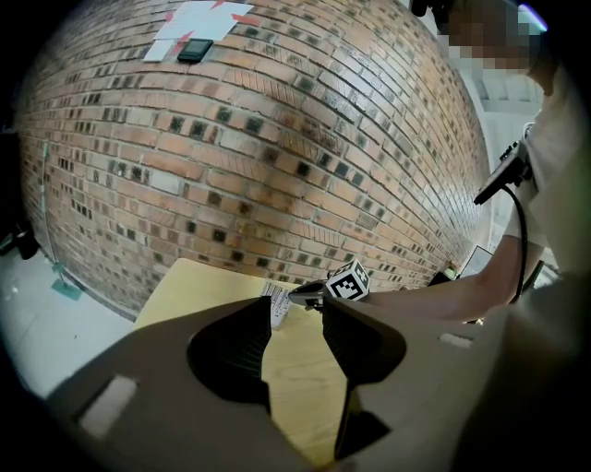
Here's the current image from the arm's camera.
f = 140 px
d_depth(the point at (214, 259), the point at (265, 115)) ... 161 mm
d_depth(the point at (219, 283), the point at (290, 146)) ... 72 mm
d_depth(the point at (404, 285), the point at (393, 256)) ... 217 mm
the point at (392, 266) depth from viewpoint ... 755 mm
